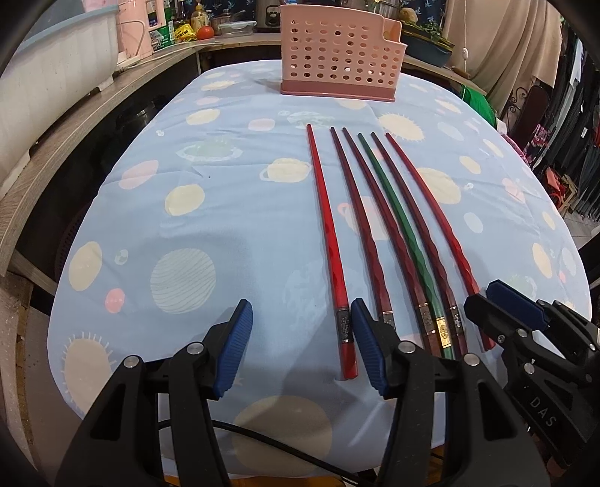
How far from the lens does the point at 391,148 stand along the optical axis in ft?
0.720

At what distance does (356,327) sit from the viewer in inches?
4.23

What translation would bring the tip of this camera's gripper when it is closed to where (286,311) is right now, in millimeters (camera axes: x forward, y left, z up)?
(-5, 8, -3)

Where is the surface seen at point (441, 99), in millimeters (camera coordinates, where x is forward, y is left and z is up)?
(365, -312, 318)

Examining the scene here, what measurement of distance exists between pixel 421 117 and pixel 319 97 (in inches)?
6.19

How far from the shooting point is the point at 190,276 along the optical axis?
13.3 cm

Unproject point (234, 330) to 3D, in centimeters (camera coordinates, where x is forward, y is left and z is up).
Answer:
(9.0, 2.8, -3.7)

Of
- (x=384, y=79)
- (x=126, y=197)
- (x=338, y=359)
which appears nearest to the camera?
(x=338, y=359)

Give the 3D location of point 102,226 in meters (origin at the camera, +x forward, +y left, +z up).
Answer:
(0.151, 0.179, 0.015)

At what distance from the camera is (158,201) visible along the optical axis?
16.7 cm

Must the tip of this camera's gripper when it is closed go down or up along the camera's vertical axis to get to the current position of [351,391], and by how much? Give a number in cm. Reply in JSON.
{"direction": "down", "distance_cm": 4.3}

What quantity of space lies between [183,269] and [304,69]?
0.301 meters

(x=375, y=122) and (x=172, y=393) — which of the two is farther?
(x=375, y=122)

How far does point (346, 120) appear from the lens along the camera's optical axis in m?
0.246

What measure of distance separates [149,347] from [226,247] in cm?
8.3

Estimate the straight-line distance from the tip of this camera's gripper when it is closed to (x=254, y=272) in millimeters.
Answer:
33

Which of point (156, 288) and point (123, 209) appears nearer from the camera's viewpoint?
point (156, 288)

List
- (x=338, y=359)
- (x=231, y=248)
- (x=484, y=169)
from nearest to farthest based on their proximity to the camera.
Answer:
(x=338, y=359) < (x=231, y=248) < (x=484, y=169)

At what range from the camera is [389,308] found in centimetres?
12.5

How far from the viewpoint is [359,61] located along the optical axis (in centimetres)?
24.5

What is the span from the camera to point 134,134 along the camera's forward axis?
1.402ft

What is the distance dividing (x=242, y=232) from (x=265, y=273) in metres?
0.035

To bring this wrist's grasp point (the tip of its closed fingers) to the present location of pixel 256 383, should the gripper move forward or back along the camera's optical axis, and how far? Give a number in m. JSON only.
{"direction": "back", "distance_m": 0.028}

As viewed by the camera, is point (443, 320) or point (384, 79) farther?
point (384, 79)

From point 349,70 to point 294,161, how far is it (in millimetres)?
201

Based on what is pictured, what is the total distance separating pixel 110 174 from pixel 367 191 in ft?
0.914

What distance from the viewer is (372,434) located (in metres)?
0.087
